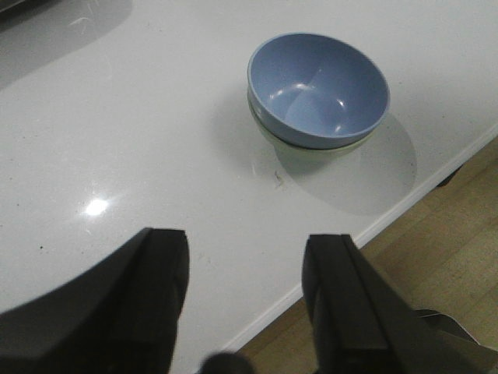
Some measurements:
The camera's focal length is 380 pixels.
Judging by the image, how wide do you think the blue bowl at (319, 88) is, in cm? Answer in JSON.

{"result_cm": 13.2}

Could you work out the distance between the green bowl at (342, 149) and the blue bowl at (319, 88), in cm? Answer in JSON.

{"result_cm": 10.3}

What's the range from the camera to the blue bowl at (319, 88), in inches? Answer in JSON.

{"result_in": 16.1}

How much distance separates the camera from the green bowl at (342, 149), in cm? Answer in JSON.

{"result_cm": 33.3}

